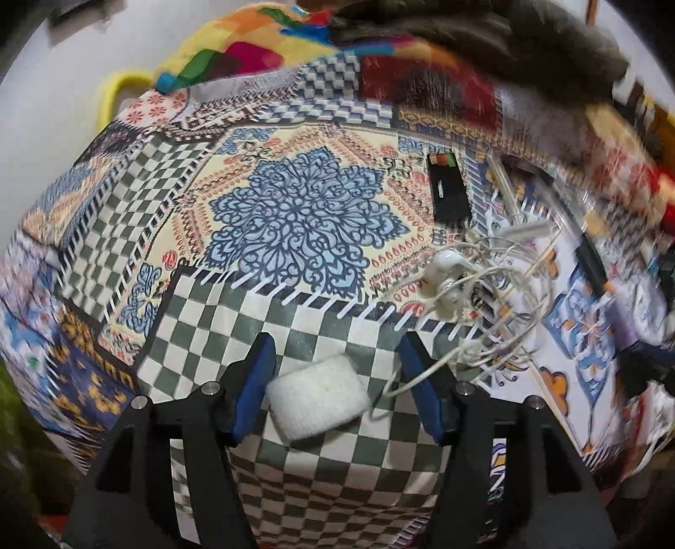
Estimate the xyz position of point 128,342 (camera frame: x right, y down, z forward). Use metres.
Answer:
(-0.135, 0.045, 0.121)

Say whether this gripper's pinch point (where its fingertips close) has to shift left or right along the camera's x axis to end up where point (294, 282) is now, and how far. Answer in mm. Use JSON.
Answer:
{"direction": "left", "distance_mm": 24}

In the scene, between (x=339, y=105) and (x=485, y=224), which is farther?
(x=339, y=105)

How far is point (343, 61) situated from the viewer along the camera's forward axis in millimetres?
285

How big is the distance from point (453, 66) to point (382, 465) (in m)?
0.440

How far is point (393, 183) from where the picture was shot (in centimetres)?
17.9

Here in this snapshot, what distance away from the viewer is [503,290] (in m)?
0.138

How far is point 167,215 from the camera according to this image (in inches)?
6.83

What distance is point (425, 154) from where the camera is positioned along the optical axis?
0.198 m

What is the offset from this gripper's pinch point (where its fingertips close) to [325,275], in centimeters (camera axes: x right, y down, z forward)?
(-0.6, -3.3, 1.3)

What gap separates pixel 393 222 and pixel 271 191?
8.9 cm

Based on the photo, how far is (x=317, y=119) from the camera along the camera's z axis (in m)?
0.227

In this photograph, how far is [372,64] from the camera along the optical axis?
276 mm

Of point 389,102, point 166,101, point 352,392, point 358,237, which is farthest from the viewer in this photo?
point 166,101

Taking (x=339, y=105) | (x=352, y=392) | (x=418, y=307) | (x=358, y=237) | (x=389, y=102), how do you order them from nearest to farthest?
(x=352, y=392) < (x=418, y=307) < (x=358, y=237) < (x=339, y=105) < (x=389, y=102)

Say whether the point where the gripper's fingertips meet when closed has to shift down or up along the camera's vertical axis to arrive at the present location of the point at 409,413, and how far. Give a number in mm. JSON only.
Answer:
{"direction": "down", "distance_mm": 33}

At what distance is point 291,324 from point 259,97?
399mm

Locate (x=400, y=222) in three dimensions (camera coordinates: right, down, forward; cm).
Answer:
(4.0, -3.2, 16.2)

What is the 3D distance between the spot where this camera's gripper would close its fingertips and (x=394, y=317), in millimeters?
32

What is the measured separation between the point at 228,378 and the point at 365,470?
0.250ft

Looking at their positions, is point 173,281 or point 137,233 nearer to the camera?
point 173,281

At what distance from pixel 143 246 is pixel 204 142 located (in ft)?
0.442

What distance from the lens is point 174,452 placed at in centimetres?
9.2

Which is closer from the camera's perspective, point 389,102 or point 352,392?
point 352,392

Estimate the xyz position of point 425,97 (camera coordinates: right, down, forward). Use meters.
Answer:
(0.123, -0.246, 0.291)

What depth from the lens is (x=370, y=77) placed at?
0.289 metres

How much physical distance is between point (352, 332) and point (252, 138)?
205 millimetres
